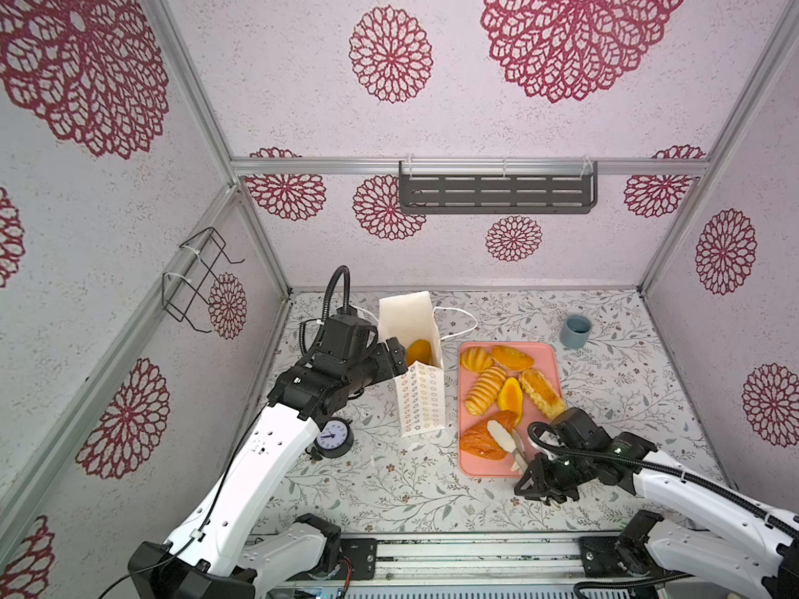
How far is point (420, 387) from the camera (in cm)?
79.9
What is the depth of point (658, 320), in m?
1.23
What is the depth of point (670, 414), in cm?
96.2
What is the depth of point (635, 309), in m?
1.20
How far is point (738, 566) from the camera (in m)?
0.51
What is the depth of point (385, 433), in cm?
92.9
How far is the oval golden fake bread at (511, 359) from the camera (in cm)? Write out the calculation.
Actual size ≈ 11.3 cm
Opposite edges: (491, 352), (531, 366)
Apparent size = √((531 - 491)² + (366 - 352)²) = 42 px
Focal length ≈ 380 px
Distance from the camera = focal length × actual size / apparent size = 380 × 11.3 / 42 = 102.2 cm
